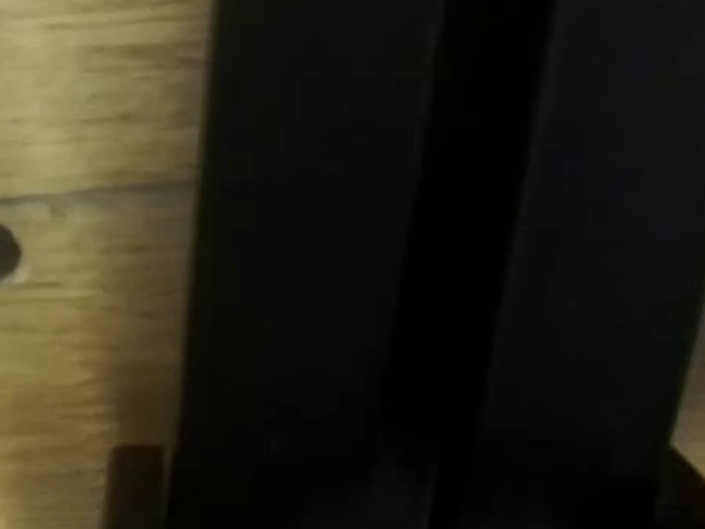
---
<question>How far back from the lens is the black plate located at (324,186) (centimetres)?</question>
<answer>13.2 cm, roughly.</answer>
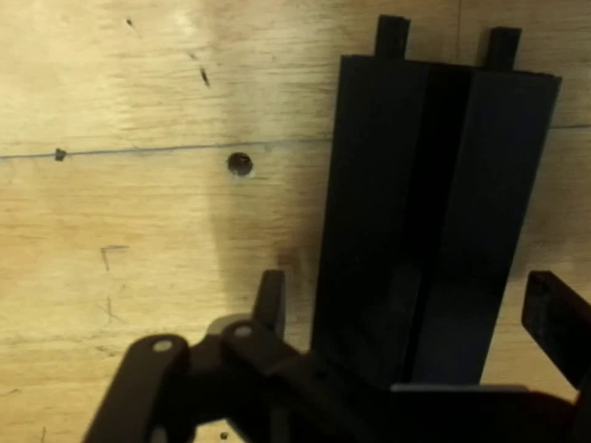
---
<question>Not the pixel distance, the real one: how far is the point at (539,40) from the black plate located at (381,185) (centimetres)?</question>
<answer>It's about 7.7 cm.</answer>
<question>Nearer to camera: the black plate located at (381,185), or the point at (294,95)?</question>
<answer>The black plate located at (381,185), I think.</answer>
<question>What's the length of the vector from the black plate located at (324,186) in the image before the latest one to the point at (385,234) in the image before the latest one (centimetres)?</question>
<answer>Approximately 0.9 cm.</answer>
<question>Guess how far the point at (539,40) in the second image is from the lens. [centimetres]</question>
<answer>Estimated at 14.9 cm.</answer>
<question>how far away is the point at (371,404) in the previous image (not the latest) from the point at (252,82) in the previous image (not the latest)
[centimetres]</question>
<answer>4.0 cm</answer>
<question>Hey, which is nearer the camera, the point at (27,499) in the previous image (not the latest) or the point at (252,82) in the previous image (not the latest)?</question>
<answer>I'd say the point at (252,82) in the previous image (not the latest).</answer>
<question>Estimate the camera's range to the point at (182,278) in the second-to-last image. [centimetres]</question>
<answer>About 17.6 cm from the camera.</answer>
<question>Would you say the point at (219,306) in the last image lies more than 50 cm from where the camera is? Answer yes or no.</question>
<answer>no</answer>
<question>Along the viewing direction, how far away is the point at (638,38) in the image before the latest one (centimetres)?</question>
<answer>Maybe 13.2 cm.</answer>
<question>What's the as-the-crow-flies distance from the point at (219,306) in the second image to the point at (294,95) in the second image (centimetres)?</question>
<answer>Just about 9.5 cm.</answer>
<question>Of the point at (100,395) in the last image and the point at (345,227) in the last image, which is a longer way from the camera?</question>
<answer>It would be the point at (100,395) in the last image.</answer>
